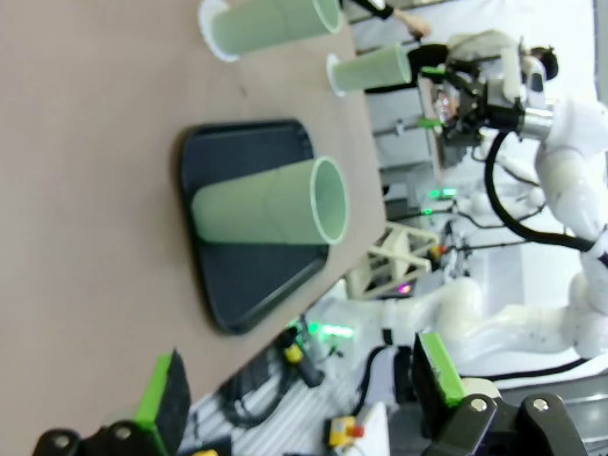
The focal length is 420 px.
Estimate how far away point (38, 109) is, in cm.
32.3
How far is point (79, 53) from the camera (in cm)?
36.3
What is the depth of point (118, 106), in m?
0.40
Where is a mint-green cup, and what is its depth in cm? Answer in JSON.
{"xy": [291, 204], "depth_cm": 39.3}
